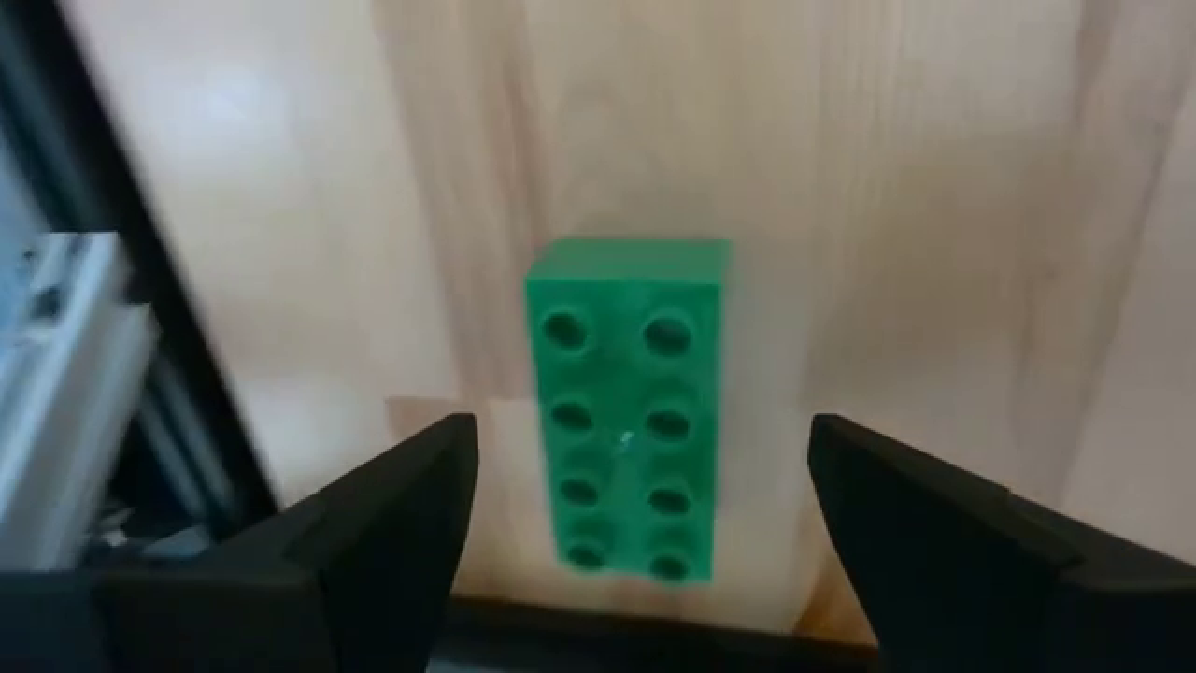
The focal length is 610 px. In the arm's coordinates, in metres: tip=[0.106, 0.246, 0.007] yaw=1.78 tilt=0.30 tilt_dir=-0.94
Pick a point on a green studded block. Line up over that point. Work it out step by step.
Green studded block: at (628, 430)
Spot straight below the gripper: (653, 433)
Error right in the picture: about -0.003 m
Error up in the picture: about 0.006 m
Picture right, in the arm's axes = (cos(yaw), sin(yaw)) = (cos(1.78), sin(1.78)) = (-0.208, 0.978)
Picture up, in the arm's axes = (-sin(yaw), cos(yaw)) = (-0.978, -0.208)
Move = error right * picture right + error up * picture up = -0.003 * (-0.208, 0.978) + 0.006 * (-0.978, -0.208) = (-0.005, -0.004) m
Target = tip + move = (0.106, 0.246) + (-0.005, -0.004) = (0.101, 0.242) m
Length of the move = sqrt((-0.005)^2 + (-0.004)^2) = 0.006 m
Lined up already (within 0.02 m)? 0.006 < 0.02, so yes
